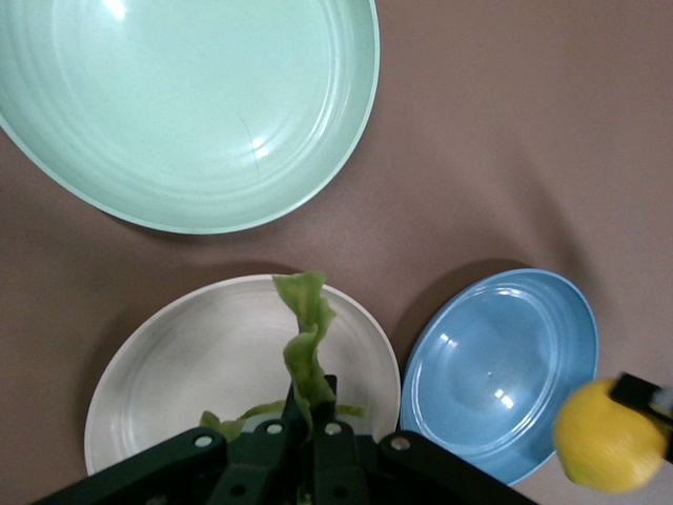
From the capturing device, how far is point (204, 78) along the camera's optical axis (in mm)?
222

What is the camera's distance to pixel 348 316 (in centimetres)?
27.4

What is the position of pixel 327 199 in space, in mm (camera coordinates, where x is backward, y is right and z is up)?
(-266, -8, 38)

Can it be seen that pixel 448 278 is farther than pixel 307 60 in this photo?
Yes

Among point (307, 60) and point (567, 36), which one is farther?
point (567, 36)

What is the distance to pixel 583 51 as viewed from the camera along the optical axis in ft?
1.030

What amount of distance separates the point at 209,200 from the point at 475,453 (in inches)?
11.70

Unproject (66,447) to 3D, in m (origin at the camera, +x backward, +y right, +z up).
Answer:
(-0.242, -0.164, -0.114)

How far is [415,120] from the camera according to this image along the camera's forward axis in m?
0.278

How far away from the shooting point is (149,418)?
0.247 m

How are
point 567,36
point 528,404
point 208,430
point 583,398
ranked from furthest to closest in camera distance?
point 528,404 > point 567,36 > point 583,398 > point 208,430

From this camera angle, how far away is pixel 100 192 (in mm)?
205

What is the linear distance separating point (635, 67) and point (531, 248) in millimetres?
173

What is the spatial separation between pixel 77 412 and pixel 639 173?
0.474 metres

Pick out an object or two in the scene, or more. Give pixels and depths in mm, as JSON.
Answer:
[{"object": "beige-pink plate", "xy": [180, 369], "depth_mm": 246}, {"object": "lettuce", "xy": [305, 338], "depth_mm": 136}]

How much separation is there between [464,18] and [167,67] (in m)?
0.196

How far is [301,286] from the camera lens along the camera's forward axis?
141 millimetres

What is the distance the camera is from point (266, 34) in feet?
0.747
